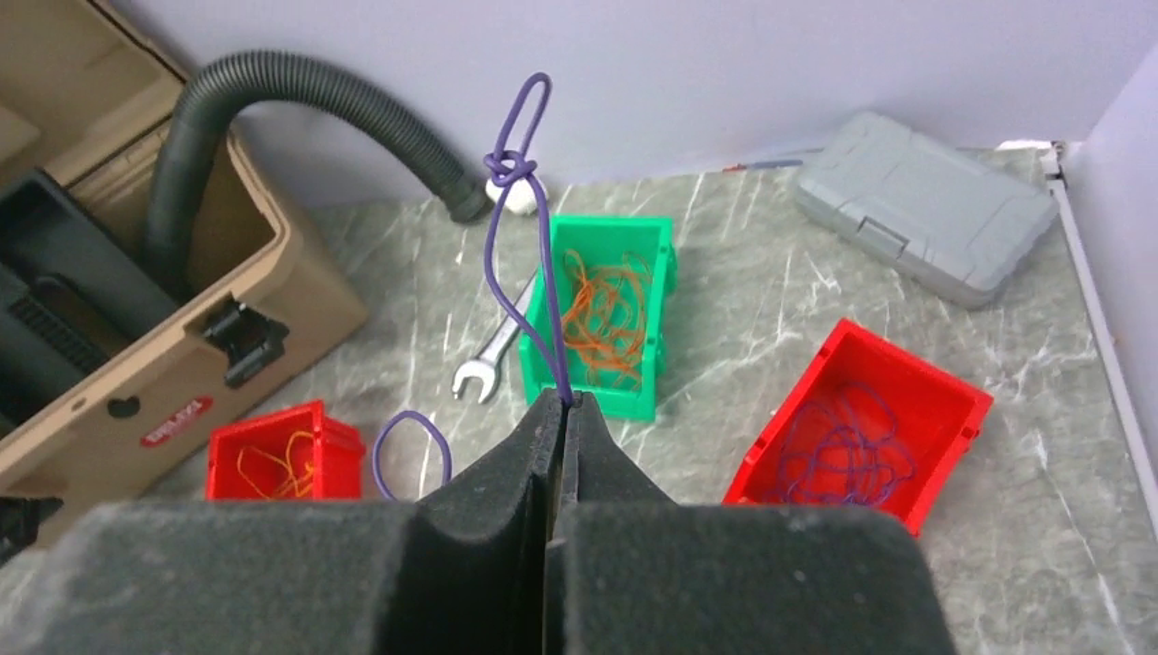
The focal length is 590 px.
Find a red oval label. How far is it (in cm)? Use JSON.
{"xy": [179, 422], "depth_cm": 59.6}
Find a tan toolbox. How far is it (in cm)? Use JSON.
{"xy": [90, 88], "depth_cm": 57.3}
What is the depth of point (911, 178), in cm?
54.1
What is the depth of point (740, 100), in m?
0.57
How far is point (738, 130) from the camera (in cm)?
60.8
